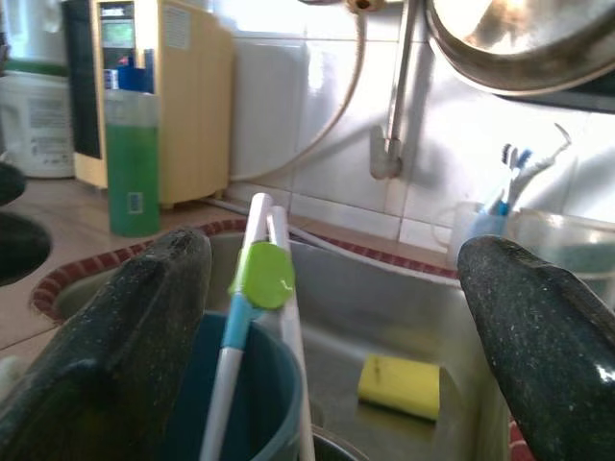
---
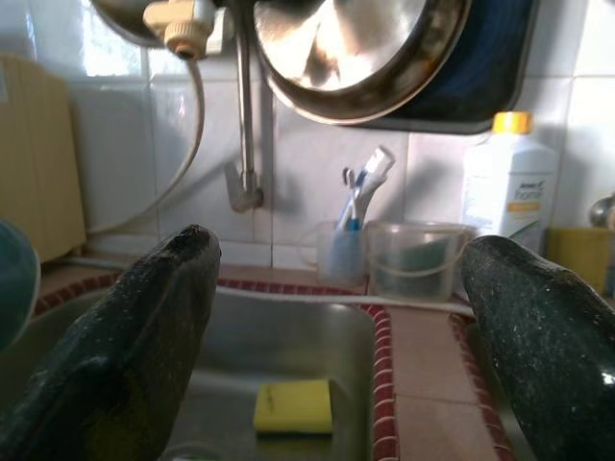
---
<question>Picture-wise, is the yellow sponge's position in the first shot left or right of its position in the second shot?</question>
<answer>right</answer>
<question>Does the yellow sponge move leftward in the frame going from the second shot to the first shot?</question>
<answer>no</answer>
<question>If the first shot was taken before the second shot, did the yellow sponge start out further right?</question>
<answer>yes</answer>
